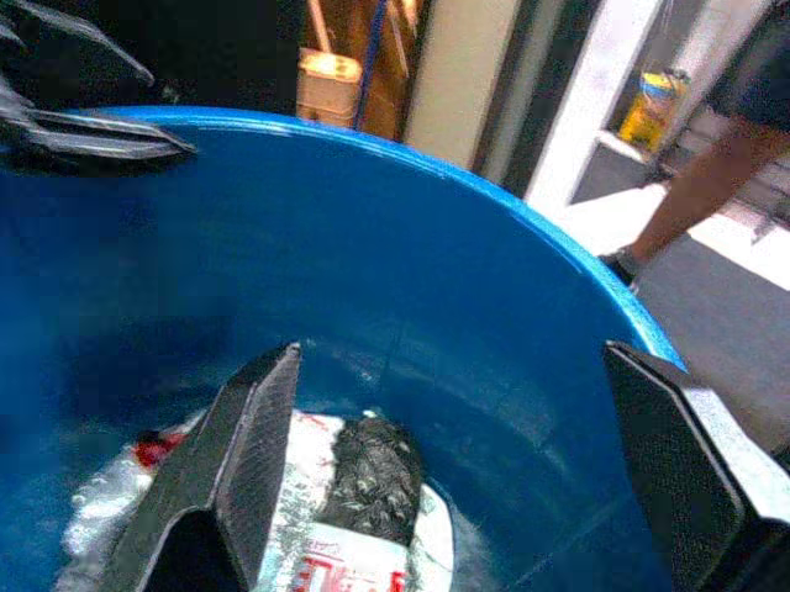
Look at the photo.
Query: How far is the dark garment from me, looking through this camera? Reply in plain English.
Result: The dark garment sits about 12.2in away.
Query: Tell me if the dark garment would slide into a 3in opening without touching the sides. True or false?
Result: True.
